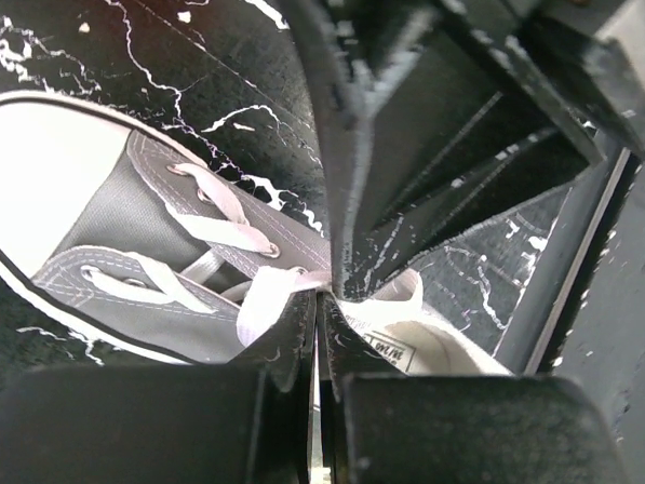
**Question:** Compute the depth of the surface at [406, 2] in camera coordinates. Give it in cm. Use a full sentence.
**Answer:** The surface at [406, 2] is at a depth of 6.1 centimeters.

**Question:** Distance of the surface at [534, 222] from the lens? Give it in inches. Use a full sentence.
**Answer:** The estimated depth of the surface at [534, 222] from the camera is 10.9 inches.

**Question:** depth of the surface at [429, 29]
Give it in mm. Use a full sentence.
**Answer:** The surface at [429, 29] has a depth from the camera of 64 millimeters.

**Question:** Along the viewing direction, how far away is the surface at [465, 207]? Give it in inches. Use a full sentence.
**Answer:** The surface at [465, 207] lies at roughly 4.6 inches from the camera.

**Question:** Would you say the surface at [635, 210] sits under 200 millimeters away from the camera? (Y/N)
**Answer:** N.

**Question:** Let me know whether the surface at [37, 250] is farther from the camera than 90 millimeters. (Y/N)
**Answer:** Y.

